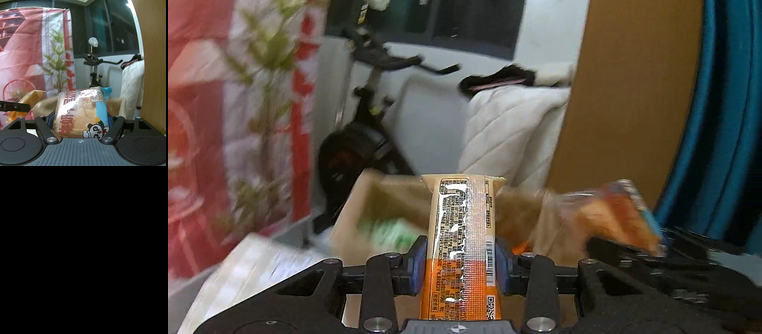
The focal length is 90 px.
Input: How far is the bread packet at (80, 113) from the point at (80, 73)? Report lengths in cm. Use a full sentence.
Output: Between the bread packet at (80, 113) and the point at (80, 73), the distance is 160.0cm.
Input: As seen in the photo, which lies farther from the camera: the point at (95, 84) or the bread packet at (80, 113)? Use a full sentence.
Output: Checking the point at (95, 84) against the bread packet at (80, 113), the farther from the camera turns out to be the point at (95, 84).
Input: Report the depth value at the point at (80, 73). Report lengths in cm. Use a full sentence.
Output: The distance between the lens and the point at (80, 73) is 169.4cm.
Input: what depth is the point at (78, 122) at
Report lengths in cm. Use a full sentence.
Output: The camera is separated from the point at (78, 122) by 10.0cm.
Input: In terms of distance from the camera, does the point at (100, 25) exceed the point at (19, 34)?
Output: Yes.
